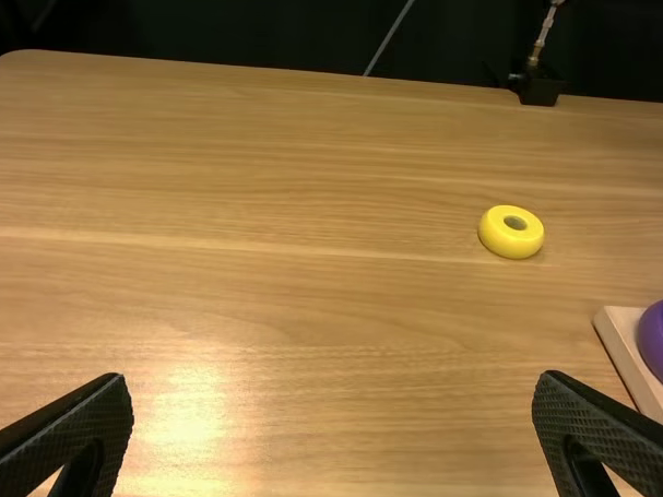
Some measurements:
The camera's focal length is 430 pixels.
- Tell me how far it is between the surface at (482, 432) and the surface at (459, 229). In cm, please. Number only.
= 16.9
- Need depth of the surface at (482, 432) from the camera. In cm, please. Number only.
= 22.0
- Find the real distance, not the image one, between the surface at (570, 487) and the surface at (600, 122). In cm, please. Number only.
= 58.3
